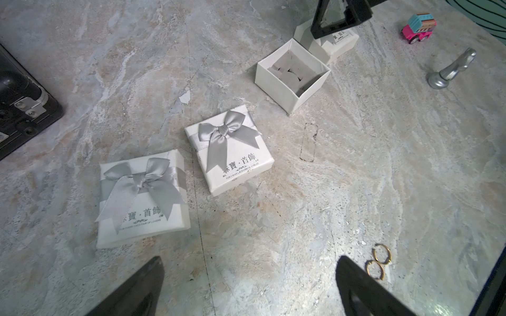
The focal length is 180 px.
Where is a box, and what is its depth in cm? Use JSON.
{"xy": [290, 65], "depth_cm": 26.2}
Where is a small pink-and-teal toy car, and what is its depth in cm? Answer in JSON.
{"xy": [422, 23], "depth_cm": 29.5}
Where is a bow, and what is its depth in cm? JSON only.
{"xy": [151, 181], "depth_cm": 16.6}
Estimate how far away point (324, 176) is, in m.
0.23
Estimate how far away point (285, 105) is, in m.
0.24
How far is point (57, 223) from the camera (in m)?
0.19
